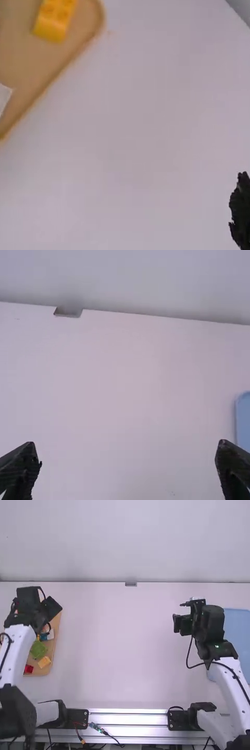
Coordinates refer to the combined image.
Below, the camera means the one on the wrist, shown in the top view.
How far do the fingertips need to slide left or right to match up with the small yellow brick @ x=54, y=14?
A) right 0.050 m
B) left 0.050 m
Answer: B
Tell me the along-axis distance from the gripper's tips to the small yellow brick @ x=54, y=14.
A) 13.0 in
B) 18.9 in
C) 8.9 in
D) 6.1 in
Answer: C
